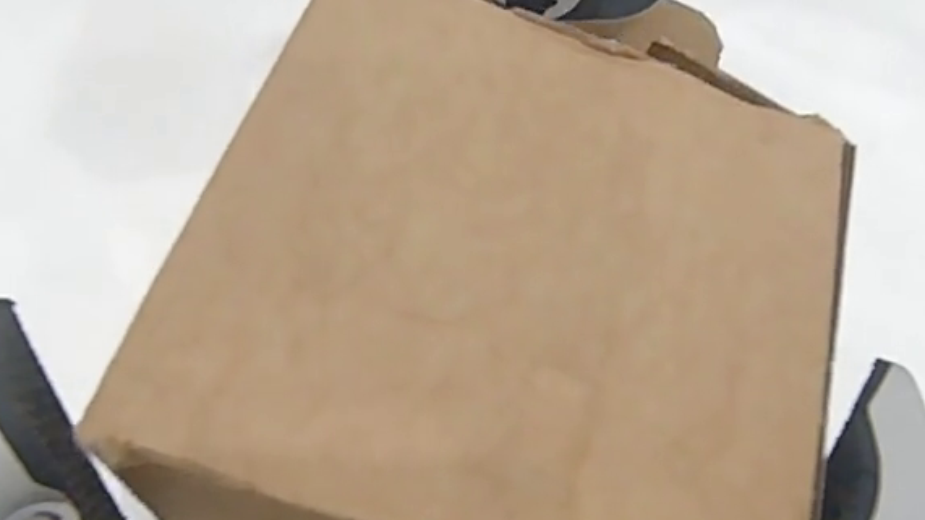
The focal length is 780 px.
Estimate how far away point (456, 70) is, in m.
0.109
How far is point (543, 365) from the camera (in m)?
0.092
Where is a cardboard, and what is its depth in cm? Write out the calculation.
Pixel: (477, 353)
Opposite edges: (213, 176), (819, 461)
Size in pixels = √((819 - 213)² + (461 - 176)²) = 670 px
Physical size ≈ 8.1 cm
Depth = focal length · physical size / size in pixels = 780 · 8.1 / 670 = 9.4 cm
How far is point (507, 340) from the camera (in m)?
0.092
